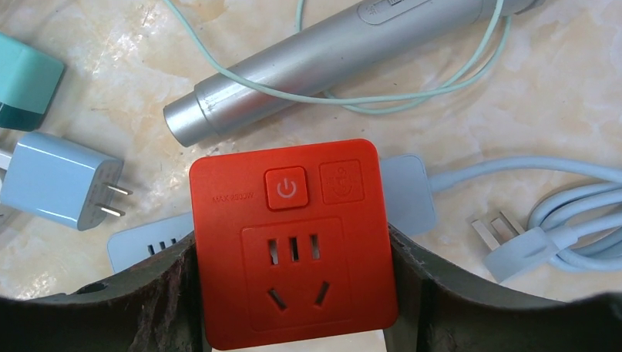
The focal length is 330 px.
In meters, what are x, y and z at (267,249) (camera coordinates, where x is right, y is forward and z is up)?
(-0.013, 0.099, -0.022)

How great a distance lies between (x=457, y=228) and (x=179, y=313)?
17.1 centimetres

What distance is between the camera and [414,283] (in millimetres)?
94

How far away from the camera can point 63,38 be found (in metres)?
0.195

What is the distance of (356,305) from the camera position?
9.9 centimetres

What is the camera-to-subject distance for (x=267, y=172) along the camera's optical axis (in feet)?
0.327

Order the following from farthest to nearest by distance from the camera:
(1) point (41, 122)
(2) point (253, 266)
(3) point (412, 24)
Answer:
(1) point (41, 122)
(3) point (412, 24)
(2) point (253, 266)

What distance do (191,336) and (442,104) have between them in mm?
181

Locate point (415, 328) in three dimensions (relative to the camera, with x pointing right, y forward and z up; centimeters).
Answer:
(3.0, 9.5, -4.4)

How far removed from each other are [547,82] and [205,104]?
204 mm

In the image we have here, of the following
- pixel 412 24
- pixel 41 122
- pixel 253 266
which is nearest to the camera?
pixel 253 266

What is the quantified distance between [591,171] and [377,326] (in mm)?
166

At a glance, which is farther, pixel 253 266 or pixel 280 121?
pixel 280 121

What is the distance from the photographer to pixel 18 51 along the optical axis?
17.0 centimetres

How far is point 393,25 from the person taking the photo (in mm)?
168

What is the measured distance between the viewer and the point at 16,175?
169 millimetres

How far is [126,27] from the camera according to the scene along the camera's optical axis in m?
0.196

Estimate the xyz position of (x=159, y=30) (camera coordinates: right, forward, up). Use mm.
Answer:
(-90, 197, 86)

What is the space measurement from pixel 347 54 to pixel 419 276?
122 mm

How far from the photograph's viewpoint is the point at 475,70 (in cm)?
20.3

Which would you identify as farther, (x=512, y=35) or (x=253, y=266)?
(x=512, y=35)

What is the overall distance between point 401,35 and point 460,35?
0.057 metres

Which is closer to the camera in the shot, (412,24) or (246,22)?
(412,24)
